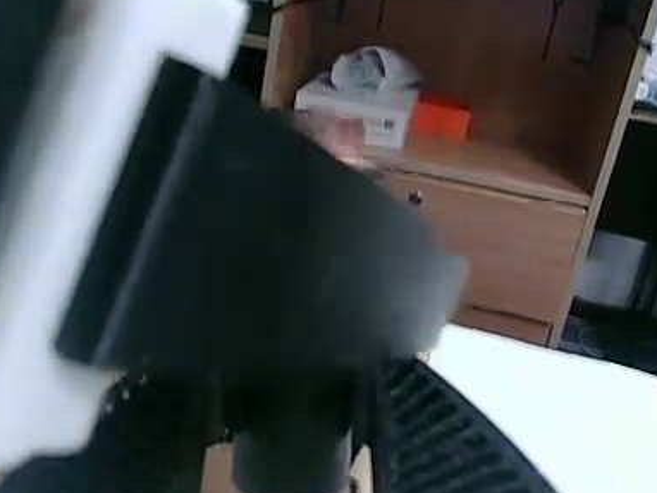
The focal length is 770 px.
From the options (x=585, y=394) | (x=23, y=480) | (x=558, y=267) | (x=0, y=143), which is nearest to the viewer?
(x=0, y=143)

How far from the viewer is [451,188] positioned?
48.35 inches

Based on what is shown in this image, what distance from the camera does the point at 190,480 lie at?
0.101 metres

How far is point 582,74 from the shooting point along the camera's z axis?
1363mm

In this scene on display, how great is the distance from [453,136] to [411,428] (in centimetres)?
135.7

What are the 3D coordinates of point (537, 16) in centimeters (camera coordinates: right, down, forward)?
(36.8, -40.6, 136.2)

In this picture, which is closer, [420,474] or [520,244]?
[420,474]

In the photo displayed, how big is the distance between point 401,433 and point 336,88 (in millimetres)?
1342

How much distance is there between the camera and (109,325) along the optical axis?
69 millimetres

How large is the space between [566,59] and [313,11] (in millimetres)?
456

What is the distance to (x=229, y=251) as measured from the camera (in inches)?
3.09

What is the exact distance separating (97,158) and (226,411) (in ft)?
0.222

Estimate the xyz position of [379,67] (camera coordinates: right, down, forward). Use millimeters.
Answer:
(91, -322, 1388)

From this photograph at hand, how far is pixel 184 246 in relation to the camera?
0.240 feet

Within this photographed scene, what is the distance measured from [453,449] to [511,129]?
1.399 metres

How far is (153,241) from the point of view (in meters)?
0.070

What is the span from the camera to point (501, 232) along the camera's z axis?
122.2cm

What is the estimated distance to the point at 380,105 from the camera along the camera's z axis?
1.332 meters

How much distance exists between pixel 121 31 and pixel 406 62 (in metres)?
1.410

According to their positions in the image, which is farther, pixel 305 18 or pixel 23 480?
pixel 305 18

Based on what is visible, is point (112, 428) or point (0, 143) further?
point (112, 428)

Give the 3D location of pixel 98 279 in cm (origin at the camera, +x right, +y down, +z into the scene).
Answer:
(-2.1, 0.3, 6.9)

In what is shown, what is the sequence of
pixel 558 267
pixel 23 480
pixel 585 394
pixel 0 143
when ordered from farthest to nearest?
pixel 558 267, pixel 585 394, pixel 23 480, pixel 0 143
